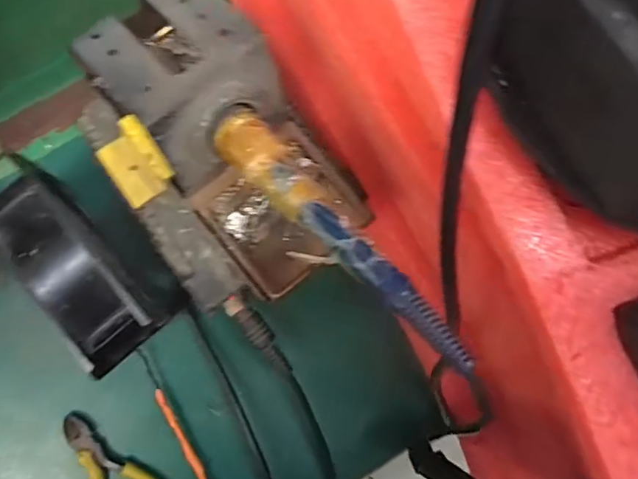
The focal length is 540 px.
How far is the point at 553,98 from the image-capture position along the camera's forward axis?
0.588 feet

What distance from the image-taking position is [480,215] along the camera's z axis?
7.70 inches

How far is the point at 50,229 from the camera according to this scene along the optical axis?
24.8 centimetres

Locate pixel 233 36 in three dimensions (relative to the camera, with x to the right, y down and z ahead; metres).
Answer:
(-0.038, -0.090, 0.229)

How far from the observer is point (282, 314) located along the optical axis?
1.324 ft

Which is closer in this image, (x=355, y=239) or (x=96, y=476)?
(x=355, y=239)

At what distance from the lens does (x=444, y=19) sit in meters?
0.196

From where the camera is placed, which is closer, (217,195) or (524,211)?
(524,211)

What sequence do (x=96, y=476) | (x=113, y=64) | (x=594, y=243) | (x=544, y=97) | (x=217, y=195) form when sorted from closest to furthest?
1. (x=544, y=97)
2. (x=594, y=243)
3. (x=113, y=64)
4. (x=217, y=195)
5. (x=96, y=476)

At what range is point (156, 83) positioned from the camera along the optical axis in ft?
0.727

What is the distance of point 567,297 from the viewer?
0.193m

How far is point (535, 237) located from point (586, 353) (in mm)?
40

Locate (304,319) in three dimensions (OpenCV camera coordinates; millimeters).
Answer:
(-14, 58, 405)

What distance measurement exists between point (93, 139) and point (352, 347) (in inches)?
9.15

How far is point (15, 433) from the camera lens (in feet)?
1.130

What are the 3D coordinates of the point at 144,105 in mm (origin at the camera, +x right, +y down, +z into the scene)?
(-76, -58, 221)

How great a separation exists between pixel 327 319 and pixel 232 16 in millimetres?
235

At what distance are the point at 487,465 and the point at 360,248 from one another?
0.822ft

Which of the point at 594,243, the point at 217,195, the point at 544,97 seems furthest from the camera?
the point at 217,195

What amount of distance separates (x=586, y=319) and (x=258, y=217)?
15.4cm

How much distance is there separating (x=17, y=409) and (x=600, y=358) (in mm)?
344

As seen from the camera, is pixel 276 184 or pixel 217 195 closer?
pixel 276 184

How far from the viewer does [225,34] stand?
228 millimetres
